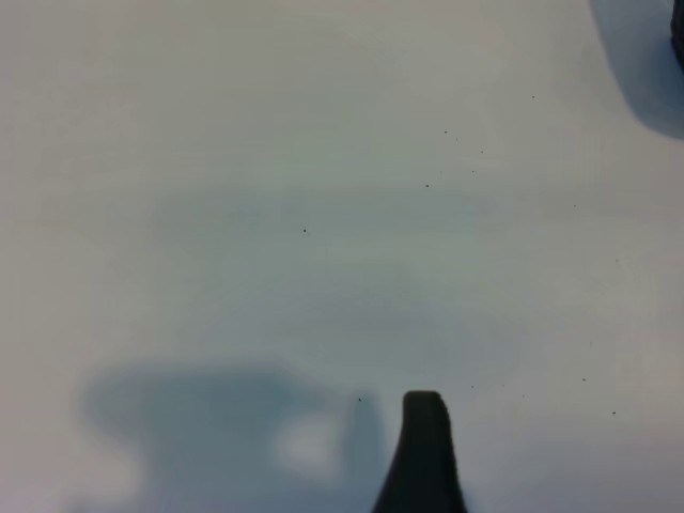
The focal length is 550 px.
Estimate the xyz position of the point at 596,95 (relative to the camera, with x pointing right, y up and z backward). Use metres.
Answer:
(0.168, 0.100, -0.377)

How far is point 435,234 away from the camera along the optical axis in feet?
1.103

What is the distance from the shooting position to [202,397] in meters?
0.304

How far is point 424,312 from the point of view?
320 mm

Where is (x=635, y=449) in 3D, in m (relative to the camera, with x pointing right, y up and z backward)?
(0.153, -0.111, -0.297)

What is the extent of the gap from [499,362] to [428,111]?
0.555ft

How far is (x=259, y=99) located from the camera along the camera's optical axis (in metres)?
0.374

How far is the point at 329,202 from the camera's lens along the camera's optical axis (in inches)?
13.55

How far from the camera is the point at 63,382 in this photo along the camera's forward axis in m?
0.306

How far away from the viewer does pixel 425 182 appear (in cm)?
34.9

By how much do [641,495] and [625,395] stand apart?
50mm

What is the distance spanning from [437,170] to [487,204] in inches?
1.51

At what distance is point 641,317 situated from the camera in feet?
1.049

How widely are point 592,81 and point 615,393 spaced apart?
20.9cm

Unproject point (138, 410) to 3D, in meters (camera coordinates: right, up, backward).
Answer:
(-0.114, -0.092, -0.302)

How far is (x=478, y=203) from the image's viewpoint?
344mm

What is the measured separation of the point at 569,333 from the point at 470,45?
0.211m

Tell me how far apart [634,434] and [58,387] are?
31.4 cm
